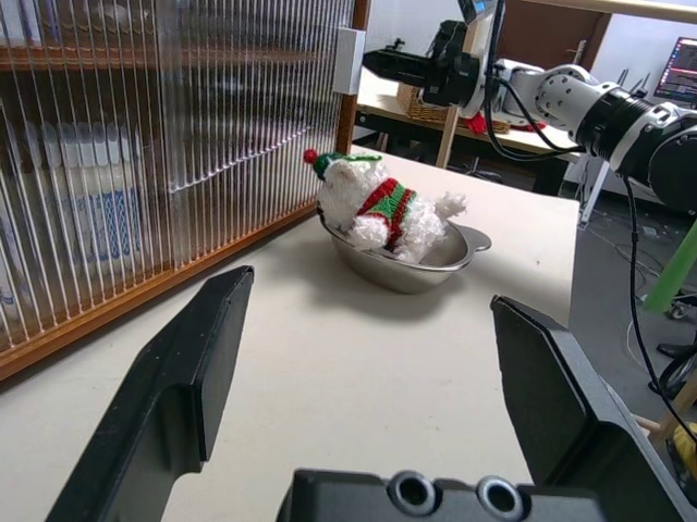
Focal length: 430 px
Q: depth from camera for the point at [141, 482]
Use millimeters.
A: 61 mm.
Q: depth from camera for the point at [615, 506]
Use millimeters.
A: 67 mm.
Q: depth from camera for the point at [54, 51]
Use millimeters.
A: 196 mm.
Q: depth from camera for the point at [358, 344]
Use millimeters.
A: 290 mm.
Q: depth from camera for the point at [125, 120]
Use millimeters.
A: 236 mm.
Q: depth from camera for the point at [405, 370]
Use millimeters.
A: 271 mm.
